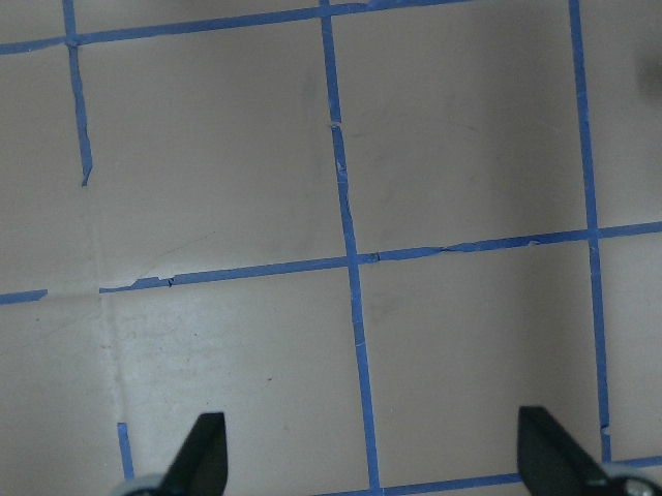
Question: how far away is the surface at 129,264 from the camera in this shot
Options: 1.238 m | 0.762 m | 0.470 m
Answer: 0.470 m

Question: Where along the depth axis is the surface at 205,447, counting from the camera?
Options: 0.192 m | 0.124 m | 0.080 m | 0.051 m
Answer: 0.124 m

Question: distance camera the surface at 595,121
Options: 0.273 m | 0.466 m
Answer: 0.466 m

Question: Estimate how far from the lens the surface at 329,439 is.
Options: 0.130 m | 0.484 m | 0.934 m | 0.251 m
Answer: 0.484 m

Question: Is it more than 0.2 m from the camera to the surface at 559,241?
Options: Yes | No
Answer: Yes

Question: How far are the surface at 205,447 and the surface at 407,91 from each other?
Options: 0.577 m | 0.407 m | 0.817 m
Answer: 0.407 m

